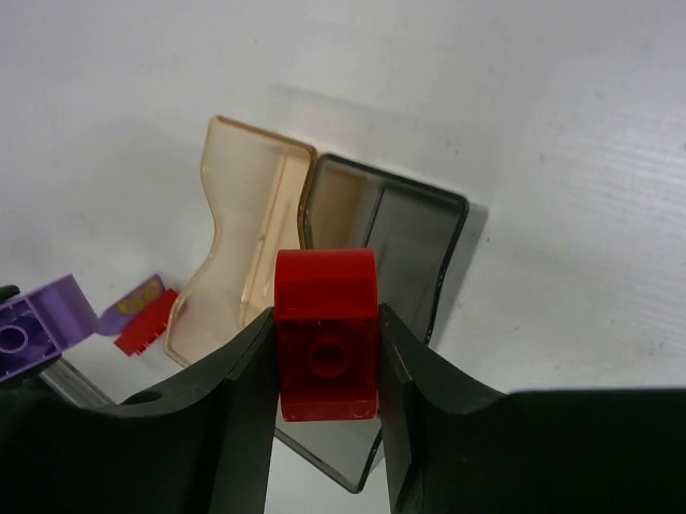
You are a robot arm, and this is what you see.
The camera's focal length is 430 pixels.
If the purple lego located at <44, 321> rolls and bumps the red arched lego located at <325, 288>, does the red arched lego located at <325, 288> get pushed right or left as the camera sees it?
right
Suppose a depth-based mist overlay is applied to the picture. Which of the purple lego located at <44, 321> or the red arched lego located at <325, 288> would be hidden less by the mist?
the red arched lego
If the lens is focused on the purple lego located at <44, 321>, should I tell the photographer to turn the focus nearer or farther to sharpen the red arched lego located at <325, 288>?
nearer
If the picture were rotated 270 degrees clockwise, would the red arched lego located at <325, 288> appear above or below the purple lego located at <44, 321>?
above
